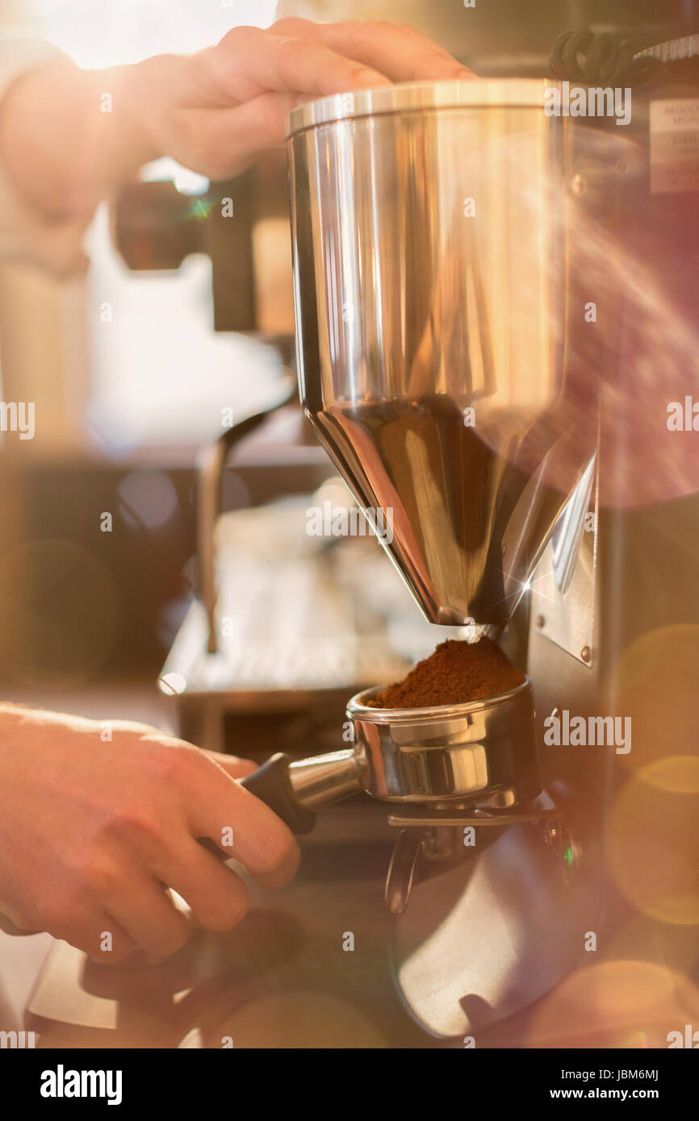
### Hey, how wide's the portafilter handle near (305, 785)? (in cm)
2.8

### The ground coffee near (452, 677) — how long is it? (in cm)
5.5

